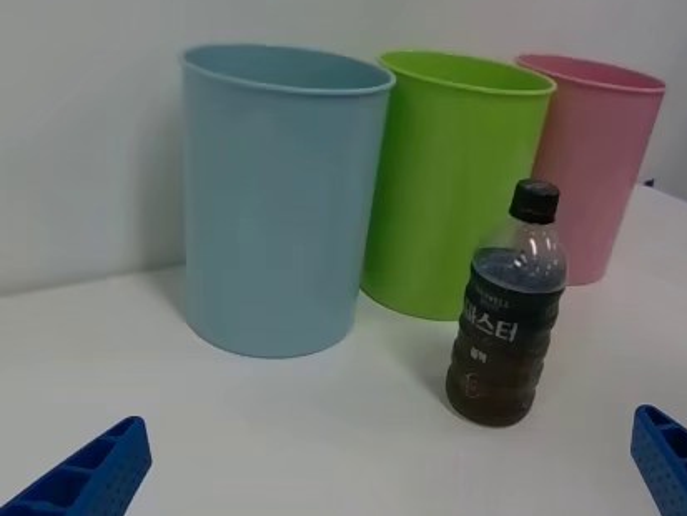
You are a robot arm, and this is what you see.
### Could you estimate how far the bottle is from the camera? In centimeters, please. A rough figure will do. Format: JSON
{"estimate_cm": 40}

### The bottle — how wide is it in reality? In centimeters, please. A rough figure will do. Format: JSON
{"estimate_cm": 6}

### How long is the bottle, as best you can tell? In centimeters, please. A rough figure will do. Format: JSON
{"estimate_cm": 17}

